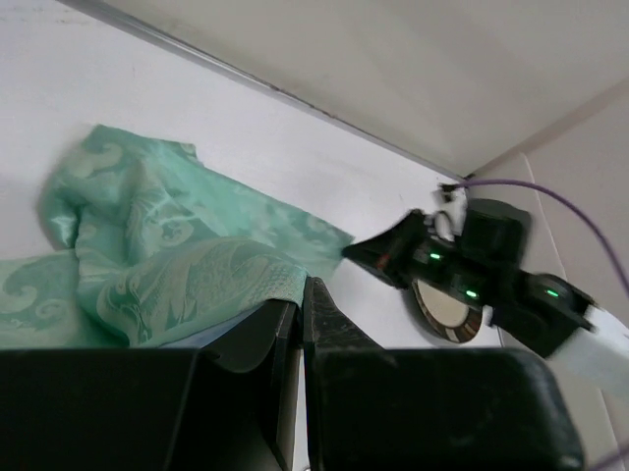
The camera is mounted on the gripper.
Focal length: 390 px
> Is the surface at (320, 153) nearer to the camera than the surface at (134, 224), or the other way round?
the surface at (134, 224)
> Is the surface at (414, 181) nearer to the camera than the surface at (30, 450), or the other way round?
the surface at (30, 450)
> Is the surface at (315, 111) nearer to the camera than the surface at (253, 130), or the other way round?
the surface at (253, 130)
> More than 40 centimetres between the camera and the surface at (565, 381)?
yes
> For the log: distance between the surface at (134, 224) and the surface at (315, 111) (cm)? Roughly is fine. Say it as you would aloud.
forty-six centimetres
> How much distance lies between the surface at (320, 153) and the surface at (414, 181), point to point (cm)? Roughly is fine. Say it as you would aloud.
twenty-seven centimetres
